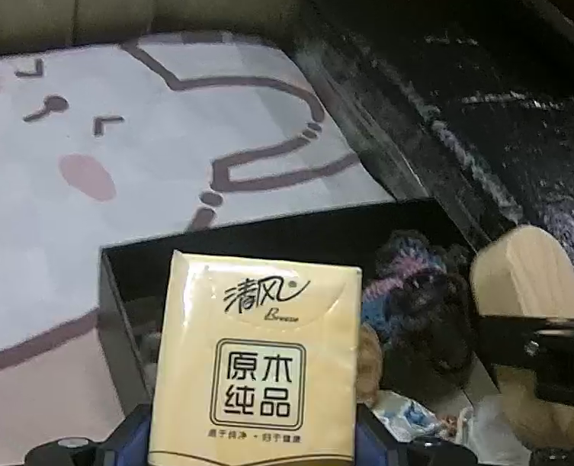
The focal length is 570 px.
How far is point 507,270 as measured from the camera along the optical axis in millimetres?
181

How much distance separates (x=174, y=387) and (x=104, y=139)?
0.310 m

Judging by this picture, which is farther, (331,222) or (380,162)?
(380,162)

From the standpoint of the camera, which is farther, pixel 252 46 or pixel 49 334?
pixel 252 46

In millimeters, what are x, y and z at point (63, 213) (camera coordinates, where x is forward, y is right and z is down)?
(340, -139, -14)

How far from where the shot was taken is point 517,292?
0.583ft

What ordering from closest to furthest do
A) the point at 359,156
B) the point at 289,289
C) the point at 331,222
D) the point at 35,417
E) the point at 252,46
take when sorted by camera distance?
the point at 289,289
the point at 35,417
the point at 331,222
the point at 359,156
the point at 252,46

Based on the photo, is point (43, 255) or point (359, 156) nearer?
point (43, 255)

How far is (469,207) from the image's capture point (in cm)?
35.9

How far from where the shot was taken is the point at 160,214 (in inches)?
14.23

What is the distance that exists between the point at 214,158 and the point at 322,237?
0.129 metres

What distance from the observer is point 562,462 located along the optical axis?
0.086 meters

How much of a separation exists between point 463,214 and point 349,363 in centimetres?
26.8

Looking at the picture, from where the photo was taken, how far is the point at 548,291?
0.181m

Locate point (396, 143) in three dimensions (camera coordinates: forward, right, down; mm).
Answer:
(415, 80, -66)

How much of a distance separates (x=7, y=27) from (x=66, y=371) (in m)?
0.316

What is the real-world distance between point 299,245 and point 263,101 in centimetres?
20.0

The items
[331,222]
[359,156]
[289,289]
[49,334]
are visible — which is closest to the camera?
[289,289]

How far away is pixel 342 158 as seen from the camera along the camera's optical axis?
1.491 ft

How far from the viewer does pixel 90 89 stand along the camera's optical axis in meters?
0.423

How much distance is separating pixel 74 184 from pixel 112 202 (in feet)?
0.098

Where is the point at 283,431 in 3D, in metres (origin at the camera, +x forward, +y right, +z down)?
(0.113, -0.001, 0.041)

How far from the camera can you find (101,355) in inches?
11.28
